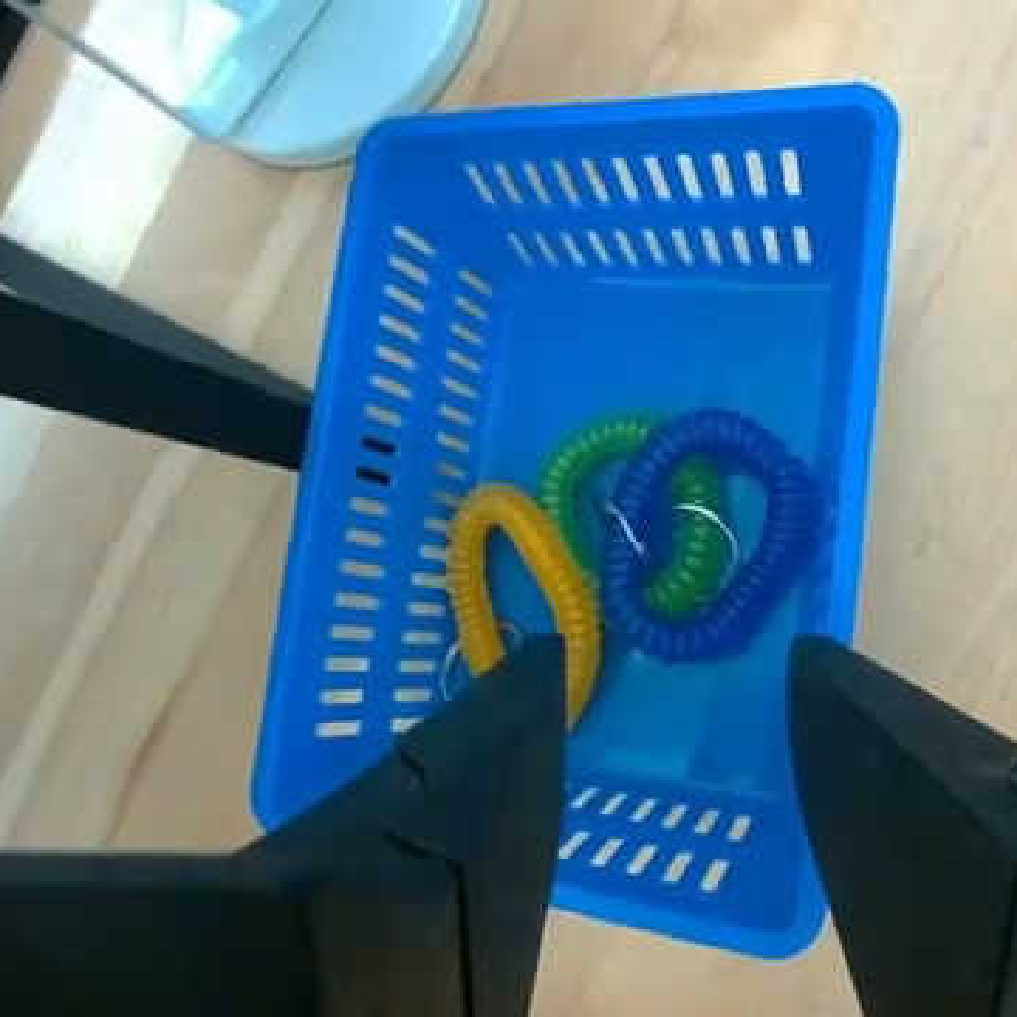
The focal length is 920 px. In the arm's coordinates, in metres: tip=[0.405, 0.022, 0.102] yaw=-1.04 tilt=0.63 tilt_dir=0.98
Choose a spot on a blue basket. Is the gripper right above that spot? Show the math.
Blue basket: pixel (611, 312)
Going straight down, the gripper lands at: (778, 696)
Error right in the image ≈ -0.037 m
Error up in the image ≈ 0.096 m
Image right, in the arm's axes = (cos(yaw), sin(yaw)) = (cos(-1.04), sin(-1.04)) = (0.506, -0.862)
Image up, in the arm's axes = (-sin(yaw), cos(yaw)) = (0.862, 0.506)
Move = error right × image right + error up × image up = -0.037 × (0.506, -0.862) + 0.096 × (0.862, 0.506) = (0.064, 0.080) m
Goal = tip + move = (0.405, 0.022) + (0.064, 0.080) = (0.469, 0.102) m
Length of the move = √(0.064² + 0.080²) = 0.102 m
Lined up (within 0.02 m)? 0.102 ≥ 0.02, so no
